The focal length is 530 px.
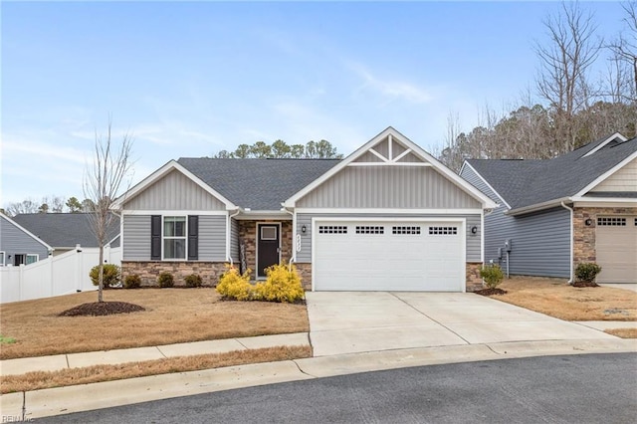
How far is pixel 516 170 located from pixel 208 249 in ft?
50.8

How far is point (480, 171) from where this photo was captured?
2536cm

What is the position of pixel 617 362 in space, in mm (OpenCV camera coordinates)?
(4399, 2218, 7727)

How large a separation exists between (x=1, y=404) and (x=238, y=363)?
115 inches

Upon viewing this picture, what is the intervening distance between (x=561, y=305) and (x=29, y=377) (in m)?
11.9

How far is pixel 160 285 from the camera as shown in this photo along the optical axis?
18047 mm

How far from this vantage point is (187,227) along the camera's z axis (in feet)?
61.0

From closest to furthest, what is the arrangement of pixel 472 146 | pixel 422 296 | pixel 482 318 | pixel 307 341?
pixel 307 341 → pixel 482 318 → pixel 422 296 → pixel 472 146

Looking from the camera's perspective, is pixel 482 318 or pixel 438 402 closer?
pixel 438 402

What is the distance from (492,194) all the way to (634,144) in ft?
20.9

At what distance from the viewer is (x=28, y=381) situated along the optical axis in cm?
647

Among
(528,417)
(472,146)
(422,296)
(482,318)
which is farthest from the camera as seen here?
(472,146)

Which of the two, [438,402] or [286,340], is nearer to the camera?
[438,402]

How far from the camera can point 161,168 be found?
18453 millimetres

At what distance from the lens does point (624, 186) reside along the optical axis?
1802 centimetres

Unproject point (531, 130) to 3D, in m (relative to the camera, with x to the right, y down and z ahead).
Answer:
(16.37, -6.22, 40.28)

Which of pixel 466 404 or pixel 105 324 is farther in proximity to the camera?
pixel 105 324

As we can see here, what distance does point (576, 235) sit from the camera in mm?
17734

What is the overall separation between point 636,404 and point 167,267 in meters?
15.4

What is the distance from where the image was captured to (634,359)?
790cm

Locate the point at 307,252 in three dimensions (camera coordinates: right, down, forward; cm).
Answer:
(-38, 133, 1733)

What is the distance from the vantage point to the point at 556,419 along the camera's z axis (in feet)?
17.1

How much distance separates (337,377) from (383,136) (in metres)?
11.6
